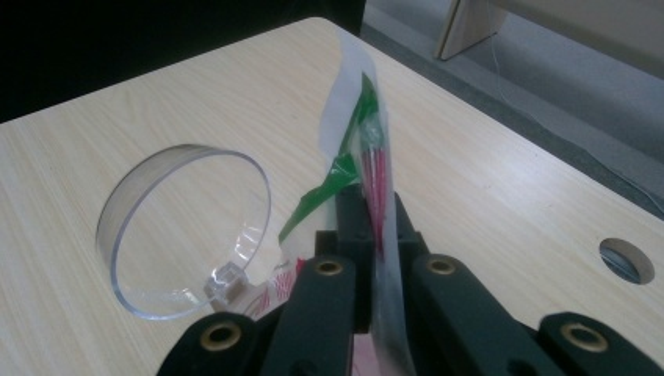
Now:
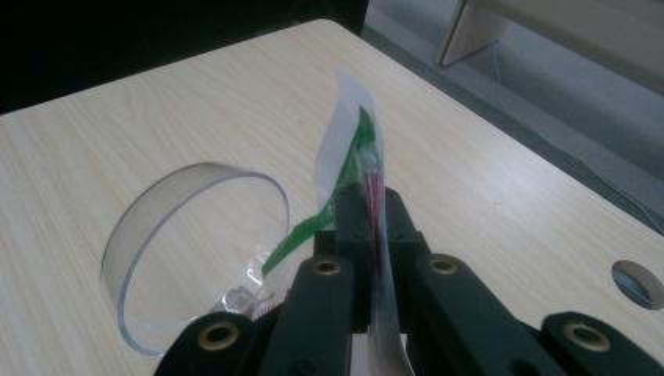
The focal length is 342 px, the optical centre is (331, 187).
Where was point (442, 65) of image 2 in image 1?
[441, 59]
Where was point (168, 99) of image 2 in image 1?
[166, 99]
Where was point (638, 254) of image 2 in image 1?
[626, 232]
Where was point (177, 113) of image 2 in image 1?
[175, 112]
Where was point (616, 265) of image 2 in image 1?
[604, 243]
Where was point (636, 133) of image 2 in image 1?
[640, 120]
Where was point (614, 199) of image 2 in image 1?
[619, 186]
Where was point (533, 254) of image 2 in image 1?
[522, 235]
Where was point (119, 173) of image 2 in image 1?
[121, 170]
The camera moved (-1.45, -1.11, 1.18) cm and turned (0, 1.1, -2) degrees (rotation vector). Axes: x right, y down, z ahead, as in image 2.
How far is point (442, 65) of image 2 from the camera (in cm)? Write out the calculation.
In image 1: (441, 59)
Lens distortion: small
With the camera's turn undone = (441, 59) rotated by (0, -1.1, 2) degrees = (438, 64)
Shift in x = 438 − 442 = -4 px, too small to triangulate
Estimated depth ≈ 167.8 cm
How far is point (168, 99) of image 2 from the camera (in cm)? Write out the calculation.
In image 1: (166, 99)
Lens distortion: small
With the camera's turn undone = (166, 99) rotated by (0, -1.1, 2) degrees = (161, 92)
Shift in x = 161 − 168 = -7 px, too small to triangulate
Estimated depth ≈ 39.9 cm
